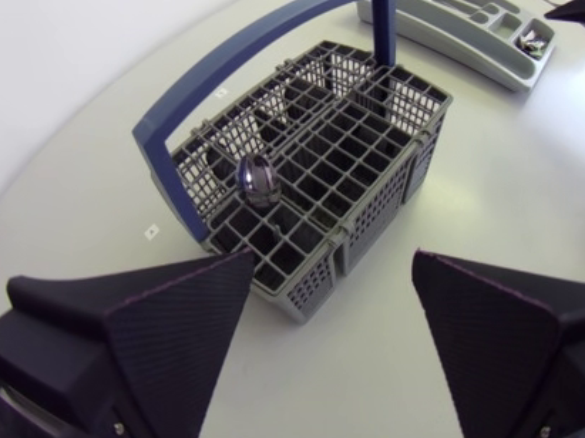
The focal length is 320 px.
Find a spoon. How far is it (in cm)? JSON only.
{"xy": [258, 178], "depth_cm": 20.1}
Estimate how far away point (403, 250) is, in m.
0.308
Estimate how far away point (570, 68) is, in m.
0.478
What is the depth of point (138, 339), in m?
0.048
